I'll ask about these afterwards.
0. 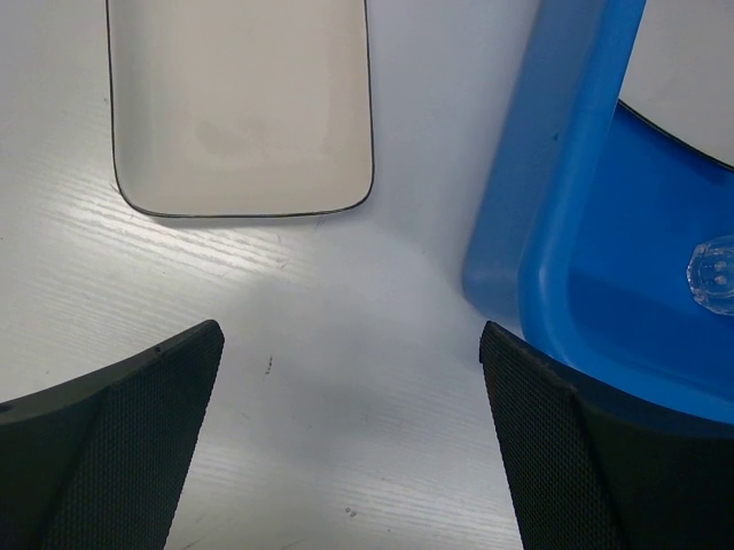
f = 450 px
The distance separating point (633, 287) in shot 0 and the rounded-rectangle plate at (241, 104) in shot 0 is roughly 33.4cm.
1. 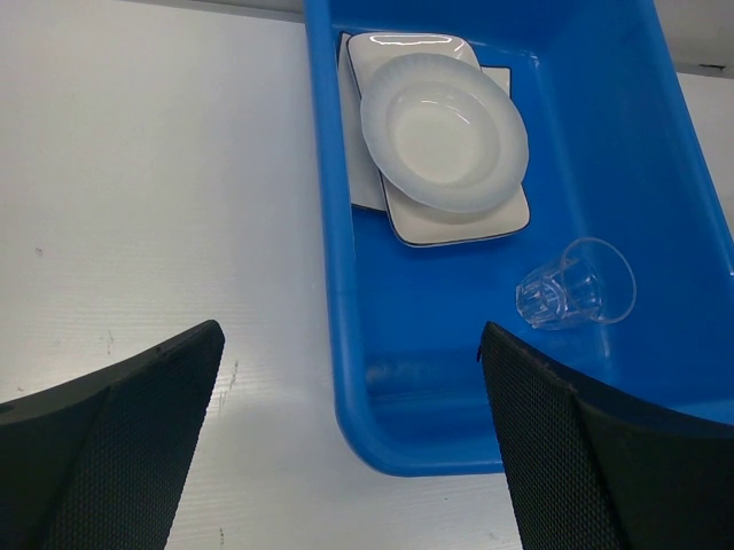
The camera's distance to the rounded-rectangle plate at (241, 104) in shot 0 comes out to 29.9cm.
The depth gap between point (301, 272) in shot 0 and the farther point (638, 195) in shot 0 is 6.4cm.
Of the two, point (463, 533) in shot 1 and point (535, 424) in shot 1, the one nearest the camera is point (535, 424) in shot 1.
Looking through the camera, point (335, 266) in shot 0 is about 31.2cm away.
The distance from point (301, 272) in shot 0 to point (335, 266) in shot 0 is 2.4cm.
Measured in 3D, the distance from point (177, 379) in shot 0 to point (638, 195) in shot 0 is 38.7cm.
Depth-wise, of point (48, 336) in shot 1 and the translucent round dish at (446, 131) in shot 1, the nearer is point (48, 336) in shot 1.
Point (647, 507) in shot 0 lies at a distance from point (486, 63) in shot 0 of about 34.5cm.
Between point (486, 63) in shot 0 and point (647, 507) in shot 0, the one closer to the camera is point (647, 507) in shot 0.
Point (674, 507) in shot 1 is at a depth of 5.8cm.
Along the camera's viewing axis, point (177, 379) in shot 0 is 11.3cm out.
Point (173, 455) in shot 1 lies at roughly 11.2cm from the camera.
